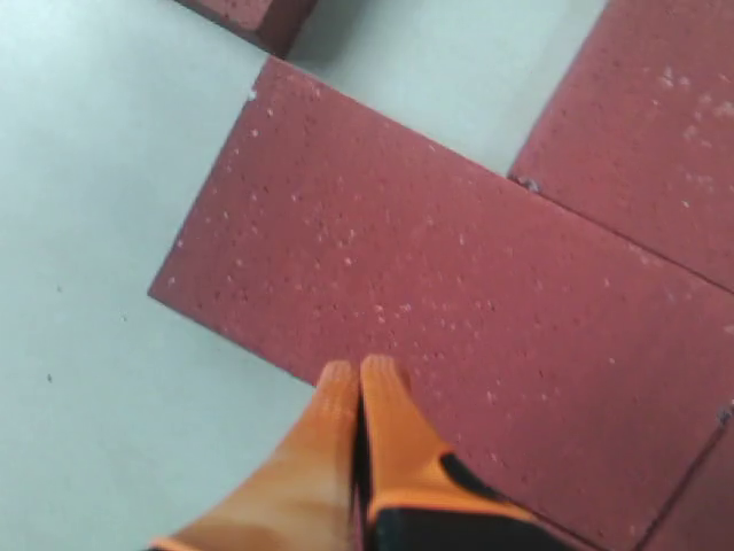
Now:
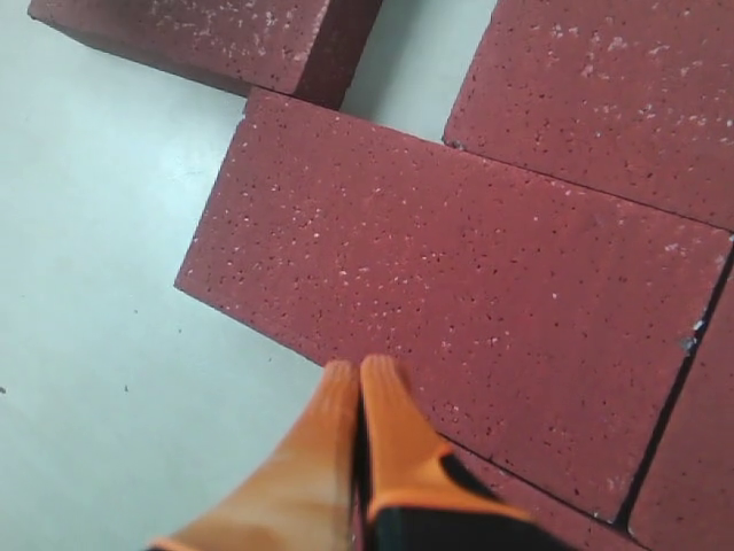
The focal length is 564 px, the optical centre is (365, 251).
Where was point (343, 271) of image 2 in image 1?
[379, 306]
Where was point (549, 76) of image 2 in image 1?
[647, 125]
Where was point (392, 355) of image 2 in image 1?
[432, 401]
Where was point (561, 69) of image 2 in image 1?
[661, 119]
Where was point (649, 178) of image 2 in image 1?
[725, 259]
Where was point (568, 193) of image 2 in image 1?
[644, 260]
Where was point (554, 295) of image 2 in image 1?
[611, 360]
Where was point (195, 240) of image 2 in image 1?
[179, 243]
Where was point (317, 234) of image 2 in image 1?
[348, 260]
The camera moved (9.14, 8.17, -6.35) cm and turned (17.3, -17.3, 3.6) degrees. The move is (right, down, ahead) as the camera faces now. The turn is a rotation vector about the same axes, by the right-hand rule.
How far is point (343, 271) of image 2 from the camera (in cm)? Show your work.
Match in image 1: (379, 306)
Lens distortion: small
Without the rotation = (379, 306) rotated by (-17.3, 17.3, -3.6) degrees = (576, 492)
Parallax in x = 576 - 343 = 233 px
Pixels from centre = 576 - 365 = 211 px
Depth = (focal length × move right - pixels from centre × move ahead) / parallax = (564 × 9.14 - 211 × (-6.35)) / 233 = (5154.96 - (-1339.85)) / 233 = 6494.81 / 233 = 27.9 cm
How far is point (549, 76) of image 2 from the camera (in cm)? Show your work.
Match in image 1: (647, 125)
Lens distortion: small
Without the rotation = (647, 125) rotated by (-17.3, 17.3, -3.6) degrees = (888, 263)
Parallax in x = 888 - 549 = 339 px
Pixels from centre = 888 - 365 = 523 px
Depth = (focal length × move right - pixels from centre × move ahead) / parallax = (564 × 9.14 - 523 × (-6.35)) / 339 = (5154.96 - (-3321.05)) / 339 = 8476.01 / 339 = 25.0 cm
